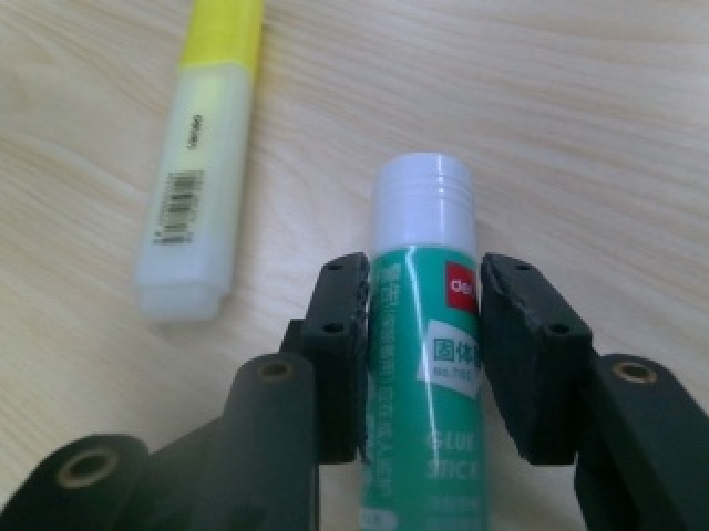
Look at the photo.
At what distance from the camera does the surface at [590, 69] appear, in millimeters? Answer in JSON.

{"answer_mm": 150}

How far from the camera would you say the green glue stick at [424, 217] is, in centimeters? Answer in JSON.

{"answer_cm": 9.7}

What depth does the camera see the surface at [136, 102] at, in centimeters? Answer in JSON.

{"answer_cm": 17.8}

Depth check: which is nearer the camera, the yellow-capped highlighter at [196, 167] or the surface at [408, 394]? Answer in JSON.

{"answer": "surface at [408, 394]"}

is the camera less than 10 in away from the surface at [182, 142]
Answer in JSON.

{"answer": true}

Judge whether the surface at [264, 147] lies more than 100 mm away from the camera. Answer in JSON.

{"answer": true}

